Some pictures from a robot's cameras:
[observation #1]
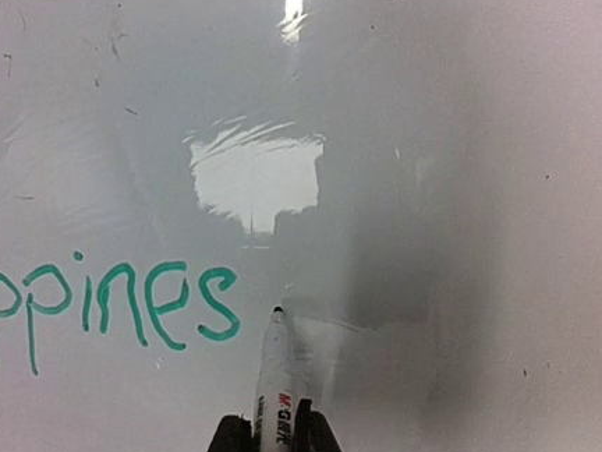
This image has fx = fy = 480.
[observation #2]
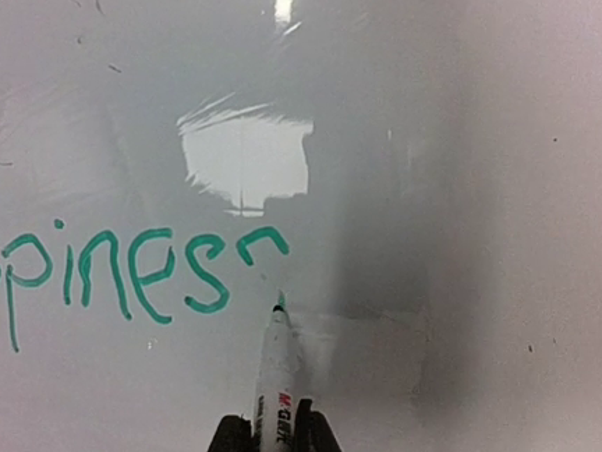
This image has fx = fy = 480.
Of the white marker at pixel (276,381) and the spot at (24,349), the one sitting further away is the spot at (24,349).
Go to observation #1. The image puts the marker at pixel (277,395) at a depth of 9.9 cm.
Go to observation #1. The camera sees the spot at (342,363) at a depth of 15.9 cm.
